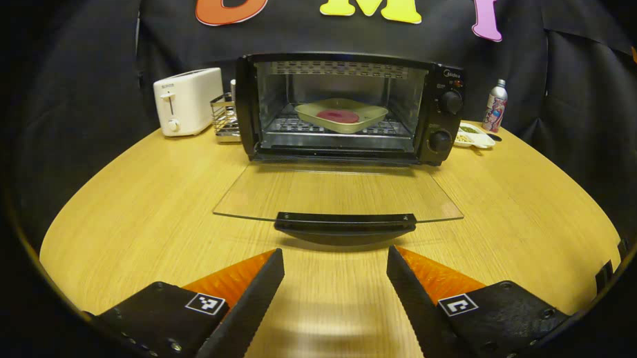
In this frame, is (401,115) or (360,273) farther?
(401,115)

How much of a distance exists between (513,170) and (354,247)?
1.234 feet

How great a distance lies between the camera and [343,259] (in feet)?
0.652

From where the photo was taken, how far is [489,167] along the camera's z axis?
1.067 ft

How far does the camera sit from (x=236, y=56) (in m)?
0.548

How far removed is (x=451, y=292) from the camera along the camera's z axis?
0.261ft

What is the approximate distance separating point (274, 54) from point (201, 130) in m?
0.306

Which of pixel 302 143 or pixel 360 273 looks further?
pixel 302 143

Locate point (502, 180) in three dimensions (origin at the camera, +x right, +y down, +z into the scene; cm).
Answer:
(32.0, 1.2, 29.0)

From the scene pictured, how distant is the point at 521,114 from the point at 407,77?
0.793m

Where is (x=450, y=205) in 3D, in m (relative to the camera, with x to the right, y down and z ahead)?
(0.172, 0.044, 0.252)

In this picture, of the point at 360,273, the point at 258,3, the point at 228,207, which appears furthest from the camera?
the point at 258,3

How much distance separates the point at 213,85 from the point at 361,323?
1.986 feet

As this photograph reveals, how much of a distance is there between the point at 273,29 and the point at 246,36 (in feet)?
0.286

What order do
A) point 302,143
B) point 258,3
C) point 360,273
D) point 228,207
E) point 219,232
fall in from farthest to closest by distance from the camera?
point 258,3 > point 302,143 > point 228,207 > point 219,232 > point 360,273

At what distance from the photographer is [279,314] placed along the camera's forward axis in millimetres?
149

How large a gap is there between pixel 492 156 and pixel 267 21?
73.1cm

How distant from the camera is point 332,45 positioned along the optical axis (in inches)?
21.17

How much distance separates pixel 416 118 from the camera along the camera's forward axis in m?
0.281

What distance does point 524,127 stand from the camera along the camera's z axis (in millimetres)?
643

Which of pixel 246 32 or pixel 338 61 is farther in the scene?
pixel 246 32

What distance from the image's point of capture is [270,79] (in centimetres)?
32.5

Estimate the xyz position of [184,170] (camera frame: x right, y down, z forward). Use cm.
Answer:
(-23.0, -1.2, 33.0)
